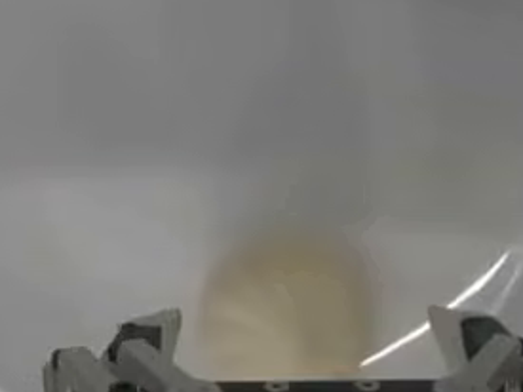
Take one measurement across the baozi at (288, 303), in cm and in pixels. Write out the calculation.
Real span ≈ 8.1 cm
Edges: (200, 303), (373, 303)
Apparent span = 373 - 200 = 173 px
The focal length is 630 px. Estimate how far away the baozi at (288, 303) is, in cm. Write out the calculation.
Depth = focal length · real span / apparent span = 630 · 8.1 / 173 = 29.5 cm
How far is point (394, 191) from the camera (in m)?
0.296
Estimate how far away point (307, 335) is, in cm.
29.5
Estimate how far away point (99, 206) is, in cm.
28.2
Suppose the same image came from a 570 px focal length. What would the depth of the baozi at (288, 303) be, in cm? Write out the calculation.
Depth = focal length · real span / apparent span = 570 · 8.1 / 173 = 26.7 cm
